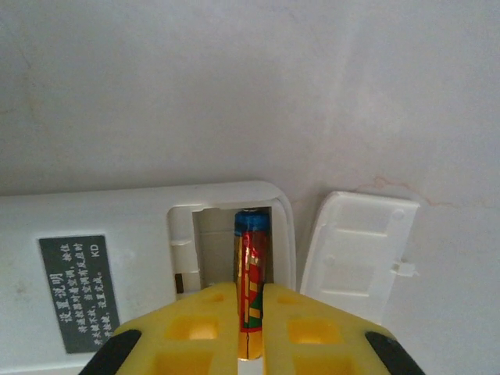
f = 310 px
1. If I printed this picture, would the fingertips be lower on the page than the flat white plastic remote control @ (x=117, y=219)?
Yes.
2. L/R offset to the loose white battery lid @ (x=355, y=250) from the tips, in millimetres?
Maybe 35 millimetres to the right.
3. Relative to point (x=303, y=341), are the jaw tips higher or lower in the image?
The jaw tips are higher in the image.
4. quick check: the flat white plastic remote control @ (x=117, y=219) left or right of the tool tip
Left, that's it.
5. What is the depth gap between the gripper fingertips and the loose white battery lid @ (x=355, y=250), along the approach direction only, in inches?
0.6 inches.
